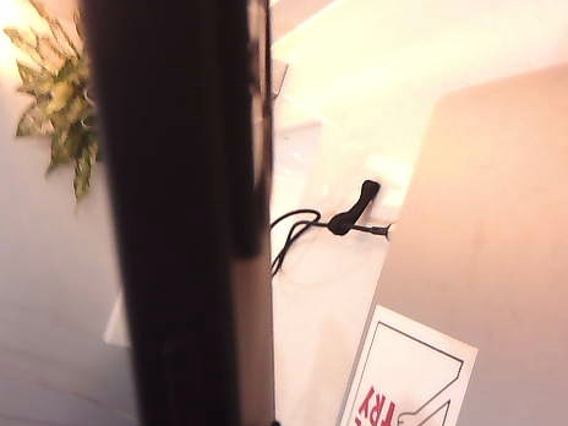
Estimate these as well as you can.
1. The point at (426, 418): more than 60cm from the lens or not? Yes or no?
No.
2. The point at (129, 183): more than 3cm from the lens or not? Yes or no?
Yes.
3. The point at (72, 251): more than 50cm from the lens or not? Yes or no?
Yes.
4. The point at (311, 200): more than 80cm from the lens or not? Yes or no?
No.
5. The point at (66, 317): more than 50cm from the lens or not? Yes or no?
Yes.
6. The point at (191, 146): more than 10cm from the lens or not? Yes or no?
No.
